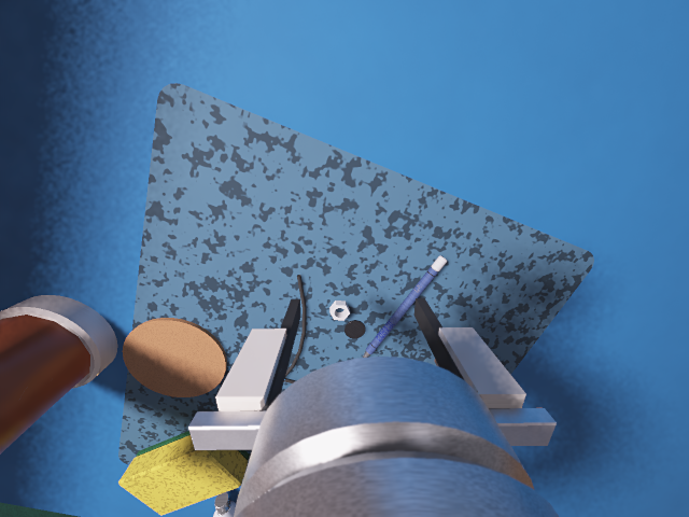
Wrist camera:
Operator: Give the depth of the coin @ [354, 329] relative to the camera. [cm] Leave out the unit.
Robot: 25
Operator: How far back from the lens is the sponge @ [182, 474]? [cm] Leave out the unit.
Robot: 27
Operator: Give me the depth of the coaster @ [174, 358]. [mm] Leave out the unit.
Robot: 251
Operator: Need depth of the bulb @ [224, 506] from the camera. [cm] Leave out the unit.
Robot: 32
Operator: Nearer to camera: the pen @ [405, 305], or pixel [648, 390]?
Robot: pen @ [405, 305]
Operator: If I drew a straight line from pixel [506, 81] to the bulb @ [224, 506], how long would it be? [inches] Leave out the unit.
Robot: 21
